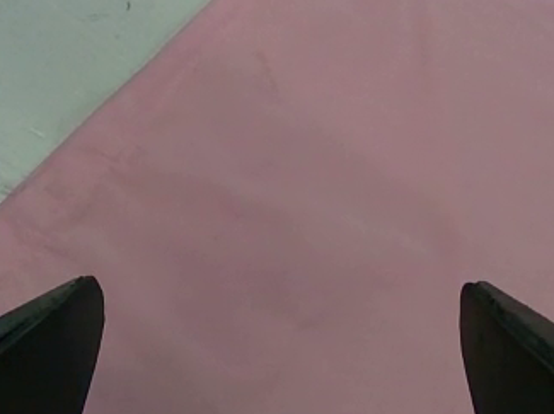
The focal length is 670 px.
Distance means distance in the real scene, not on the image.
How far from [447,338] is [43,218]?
188 mm

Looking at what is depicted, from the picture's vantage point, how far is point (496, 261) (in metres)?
0.334

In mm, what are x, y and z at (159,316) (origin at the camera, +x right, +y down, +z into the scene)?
(-47, 44, 270)

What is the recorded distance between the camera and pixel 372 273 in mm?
307

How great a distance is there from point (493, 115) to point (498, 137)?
12 mm

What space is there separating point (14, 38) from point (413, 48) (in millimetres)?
186

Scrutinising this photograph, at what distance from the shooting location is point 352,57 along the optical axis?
32.3cm

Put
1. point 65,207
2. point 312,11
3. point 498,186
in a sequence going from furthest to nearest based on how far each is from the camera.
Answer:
point 498,186 → point 312,11 → point 65,207

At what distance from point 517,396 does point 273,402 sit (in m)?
0.184

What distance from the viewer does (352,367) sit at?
0.968ft

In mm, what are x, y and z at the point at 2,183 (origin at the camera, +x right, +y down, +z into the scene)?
(-103, -9, 257)

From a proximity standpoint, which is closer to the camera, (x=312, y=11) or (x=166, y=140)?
(x=166, y=140)

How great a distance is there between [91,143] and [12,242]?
4.9 centimetres

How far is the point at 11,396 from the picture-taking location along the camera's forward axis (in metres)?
0.105

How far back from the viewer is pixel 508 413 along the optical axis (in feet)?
0.366

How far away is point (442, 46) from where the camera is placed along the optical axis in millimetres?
345

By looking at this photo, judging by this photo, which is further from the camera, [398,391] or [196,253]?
[398,391]

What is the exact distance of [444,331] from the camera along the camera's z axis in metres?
0.316

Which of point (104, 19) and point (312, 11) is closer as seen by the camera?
point (104, 19)

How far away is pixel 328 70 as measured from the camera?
0.317 meters

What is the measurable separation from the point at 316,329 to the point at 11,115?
0.499ft

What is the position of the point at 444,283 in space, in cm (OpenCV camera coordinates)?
(8.1, 3.7, 32.0)

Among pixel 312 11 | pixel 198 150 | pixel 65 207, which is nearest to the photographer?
pixel 65 207
